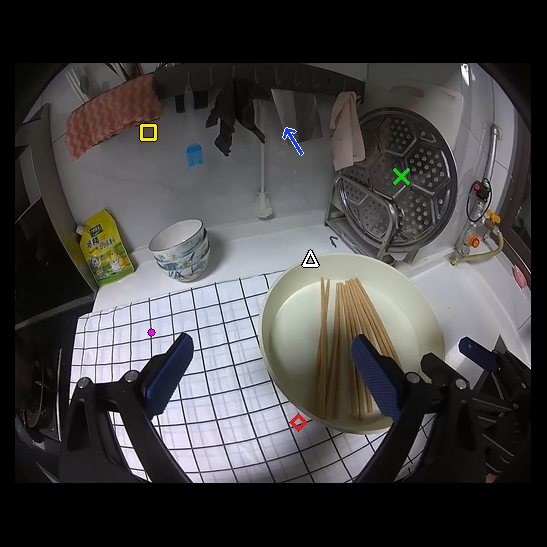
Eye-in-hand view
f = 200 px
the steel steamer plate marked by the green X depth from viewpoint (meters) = 0.28
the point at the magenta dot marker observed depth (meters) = 0.31
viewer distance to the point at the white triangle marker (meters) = 0.32
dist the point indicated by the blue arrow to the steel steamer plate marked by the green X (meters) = 0.25
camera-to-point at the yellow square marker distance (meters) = 0.25
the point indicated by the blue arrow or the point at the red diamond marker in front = point at the red diamond marker
